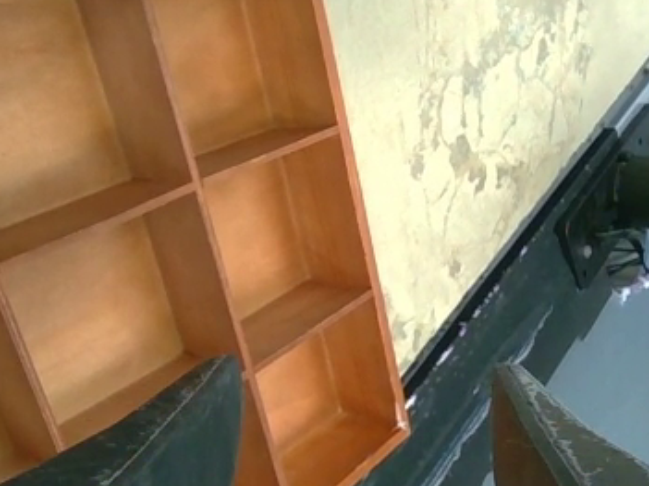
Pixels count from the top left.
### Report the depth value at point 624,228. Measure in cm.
65.4

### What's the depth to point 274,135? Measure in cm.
37.9

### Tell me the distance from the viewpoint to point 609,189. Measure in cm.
65.5

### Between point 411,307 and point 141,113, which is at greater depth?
point 411,307

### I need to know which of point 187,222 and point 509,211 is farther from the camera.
point 509,211

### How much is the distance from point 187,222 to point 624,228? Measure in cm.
44.5

